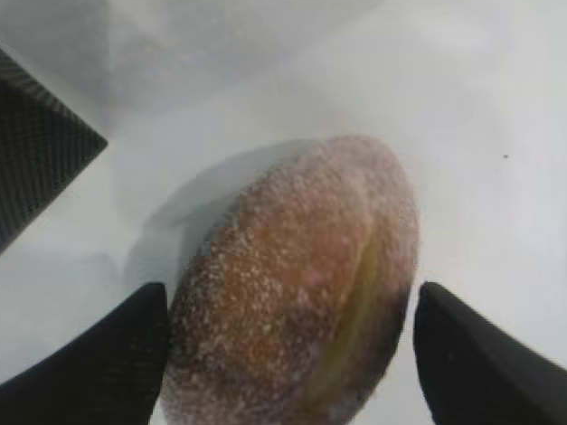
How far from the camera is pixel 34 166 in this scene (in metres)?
0.14

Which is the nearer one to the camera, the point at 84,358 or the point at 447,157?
the point at 84,358

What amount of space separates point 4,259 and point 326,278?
123 millimetres

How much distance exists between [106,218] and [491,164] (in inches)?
5.84

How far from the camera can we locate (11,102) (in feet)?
0.35

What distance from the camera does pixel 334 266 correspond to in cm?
11.1

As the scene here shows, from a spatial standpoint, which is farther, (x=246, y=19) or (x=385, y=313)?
(x=246, y=19)

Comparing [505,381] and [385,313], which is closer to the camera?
[505,381]

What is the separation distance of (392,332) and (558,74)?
0.13m

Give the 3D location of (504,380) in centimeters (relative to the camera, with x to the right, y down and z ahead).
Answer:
(3.7, 2.8, 7.6)

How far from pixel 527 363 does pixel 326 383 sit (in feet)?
0.16

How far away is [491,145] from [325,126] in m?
0.07

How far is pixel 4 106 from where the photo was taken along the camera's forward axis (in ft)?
0.35

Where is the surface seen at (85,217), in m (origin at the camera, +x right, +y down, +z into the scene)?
(-0.073, 0.002, 0.165)

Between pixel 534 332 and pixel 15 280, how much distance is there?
0.19m

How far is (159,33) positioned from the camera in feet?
0.56

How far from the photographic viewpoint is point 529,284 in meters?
0.17

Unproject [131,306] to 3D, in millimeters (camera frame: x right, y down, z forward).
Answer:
(-35, 22, 103)

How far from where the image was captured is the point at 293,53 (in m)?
0.17

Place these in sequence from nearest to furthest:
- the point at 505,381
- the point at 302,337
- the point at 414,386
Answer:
the point at 505,381 < the point at 302,337 < the point at 414,386

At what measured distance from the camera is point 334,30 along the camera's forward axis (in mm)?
174

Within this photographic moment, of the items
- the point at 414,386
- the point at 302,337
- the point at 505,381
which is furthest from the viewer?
the point at 414,386

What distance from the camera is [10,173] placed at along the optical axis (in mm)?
131
